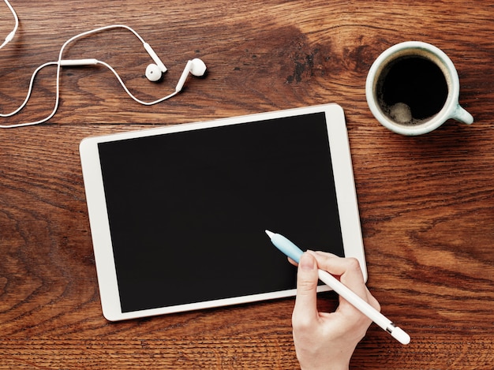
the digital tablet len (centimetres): 25.8
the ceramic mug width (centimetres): 8.4
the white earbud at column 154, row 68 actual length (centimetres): 3.7
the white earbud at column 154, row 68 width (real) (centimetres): 1.7
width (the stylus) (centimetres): 0.9
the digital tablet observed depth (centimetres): 75.0
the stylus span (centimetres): 16.4
